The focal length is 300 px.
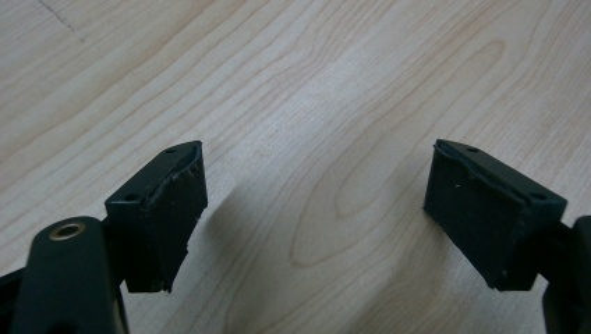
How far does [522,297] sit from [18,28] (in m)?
0.24

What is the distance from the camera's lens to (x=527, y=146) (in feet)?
0.35

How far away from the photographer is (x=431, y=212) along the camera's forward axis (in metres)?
0.10

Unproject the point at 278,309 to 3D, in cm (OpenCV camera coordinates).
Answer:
(-0.5, 4.3, 9.0)

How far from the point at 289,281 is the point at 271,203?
0.085 feet

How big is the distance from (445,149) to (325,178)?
0.04 metres

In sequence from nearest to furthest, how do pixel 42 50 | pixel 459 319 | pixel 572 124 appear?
pixel 459 319 → pixel 572 124 → pixel 42 50

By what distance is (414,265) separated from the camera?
92 millimetres

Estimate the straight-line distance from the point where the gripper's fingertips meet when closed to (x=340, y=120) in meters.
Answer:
0.03

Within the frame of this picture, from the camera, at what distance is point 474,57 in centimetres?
12.4

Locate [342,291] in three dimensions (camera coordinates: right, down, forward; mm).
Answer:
(14, 38, 91)

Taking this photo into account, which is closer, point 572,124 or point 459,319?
point 459,319

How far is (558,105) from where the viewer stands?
0.11 meters

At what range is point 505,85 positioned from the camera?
0.12 m

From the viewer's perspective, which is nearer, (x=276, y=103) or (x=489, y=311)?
(x=489, y=311)

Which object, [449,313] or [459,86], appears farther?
[459,86]

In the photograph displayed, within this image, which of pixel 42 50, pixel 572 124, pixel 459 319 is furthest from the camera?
pixel 42 50

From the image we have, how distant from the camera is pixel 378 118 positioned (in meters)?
0.12

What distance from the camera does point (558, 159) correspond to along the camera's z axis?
0.10 m

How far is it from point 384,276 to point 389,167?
0.120 feet

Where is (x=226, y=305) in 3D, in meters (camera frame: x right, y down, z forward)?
(-0.020, 0.042, 0.091)

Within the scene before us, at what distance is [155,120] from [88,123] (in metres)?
0.03

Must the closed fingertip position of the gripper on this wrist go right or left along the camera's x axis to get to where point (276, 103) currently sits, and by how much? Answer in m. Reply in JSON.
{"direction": "left", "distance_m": 0.018}

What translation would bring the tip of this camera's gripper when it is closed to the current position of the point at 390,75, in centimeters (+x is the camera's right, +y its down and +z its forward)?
(2.9, -4.4, 1.0)

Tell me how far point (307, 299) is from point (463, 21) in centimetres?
13.3

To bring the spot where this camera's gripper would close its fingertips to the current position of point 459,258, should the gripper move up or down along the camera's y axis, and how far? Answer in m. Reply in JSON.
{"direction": "down", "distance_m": 0.022}

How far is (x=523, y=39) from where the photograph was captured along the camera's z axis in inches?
4.97
